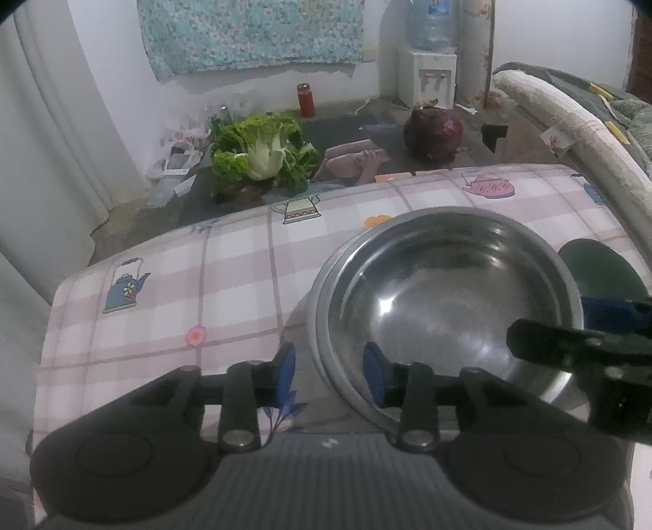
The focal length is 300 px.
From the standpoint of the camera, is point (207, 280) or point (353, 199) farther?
point (353, 199)

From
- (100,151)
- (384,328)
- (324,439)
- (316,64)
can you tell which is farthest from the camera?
(316,64)

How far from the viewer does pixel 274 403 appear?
9.9 centimetres

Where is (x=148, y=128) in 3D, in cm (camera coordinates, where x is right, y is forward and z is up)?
(-97.8, 129.8, 81.2)

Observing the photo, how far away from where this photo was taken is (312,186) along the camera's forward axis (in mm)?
433

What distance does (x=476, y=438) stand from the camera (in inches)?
2.10

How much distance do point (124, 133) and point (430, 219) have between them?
1.504 metres

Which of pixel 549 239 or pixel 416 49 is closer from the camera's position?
pixel 549 239

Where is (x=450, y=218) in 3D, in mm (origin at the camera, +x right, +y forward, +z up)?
(89, 206, 43)

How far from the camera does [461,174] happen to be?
1.140 feet

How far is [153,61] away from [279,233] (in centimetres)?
179.8

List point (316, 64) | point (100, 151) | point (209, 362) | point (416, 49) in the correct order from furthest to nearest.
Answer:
1. point (316, 64)
2. point (416, 49)
3. point (100, 151)
4. point (209, 362)

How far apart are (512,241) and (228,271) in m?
0.247

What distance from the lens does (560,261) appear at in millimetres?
157

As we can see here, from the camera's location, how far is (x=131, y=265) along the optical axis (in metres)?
0.306

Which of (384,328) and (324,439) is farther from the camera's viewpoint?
(384,328)

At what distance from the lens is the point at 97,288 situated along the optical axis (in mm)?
293

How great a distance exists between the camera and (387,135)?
50.6cm

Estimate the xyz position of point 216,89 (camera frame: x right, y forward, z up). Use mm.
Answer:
(-652, 1443, 1104)

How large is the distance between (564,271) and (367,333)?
137 mm

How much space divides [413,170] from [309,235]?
23.5cm

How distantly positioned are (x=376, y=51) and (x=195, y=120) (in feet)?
3.694

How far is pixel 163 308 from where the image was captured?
0.868 ft
